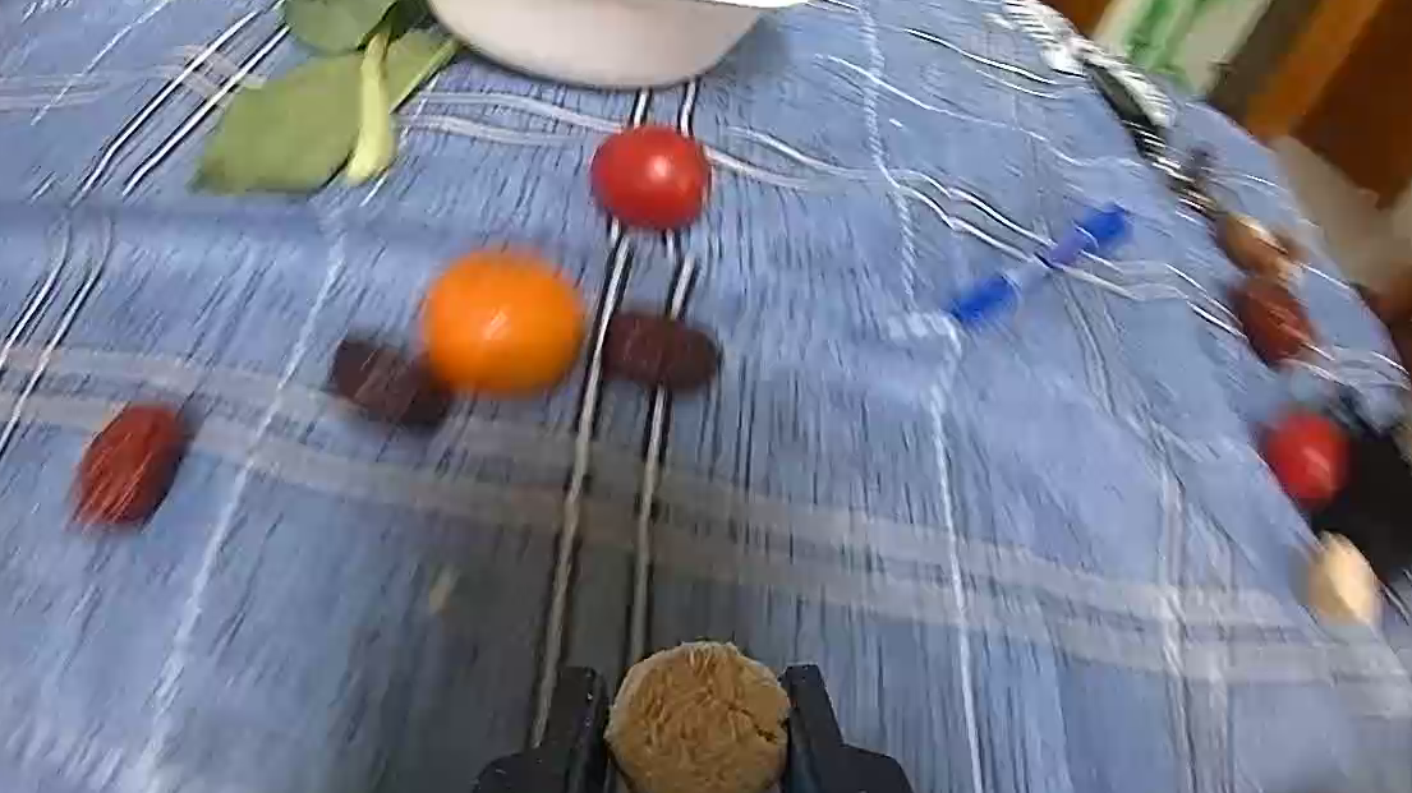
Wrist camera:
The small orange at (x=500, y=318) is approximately 3.4 cm in width.
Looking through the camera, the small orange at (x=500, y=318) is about 15.1 cm away.
